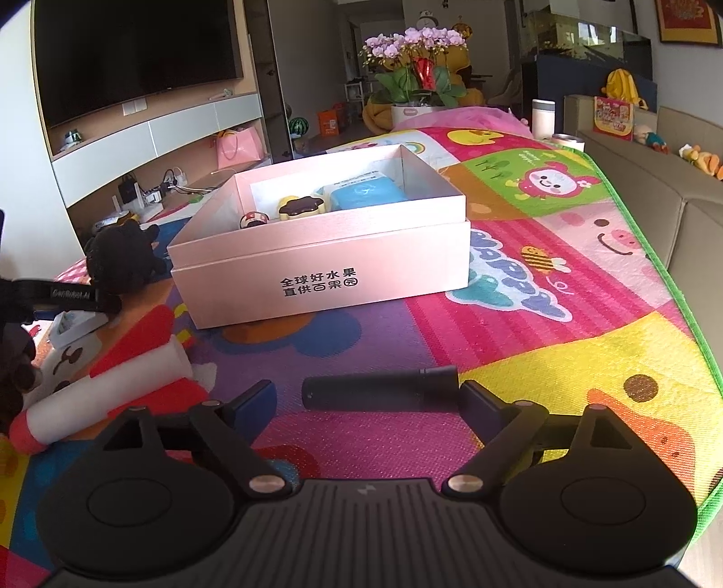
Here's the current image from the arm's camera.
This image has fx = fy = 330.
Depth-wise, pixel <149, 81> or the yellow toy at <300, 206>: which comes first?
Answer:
The yellow toy at <300, 206>.
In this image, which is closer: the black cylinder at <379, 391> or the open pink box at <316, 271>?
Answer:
The black cylinder.
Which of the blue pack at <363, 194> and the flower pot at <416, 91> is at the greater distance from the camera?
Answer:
The flower pot.
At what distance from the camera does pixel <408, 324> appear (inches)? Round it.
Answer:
8 inches.
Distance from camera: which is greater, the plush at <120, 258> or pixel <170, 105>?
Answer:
Pixel <170, 105>.
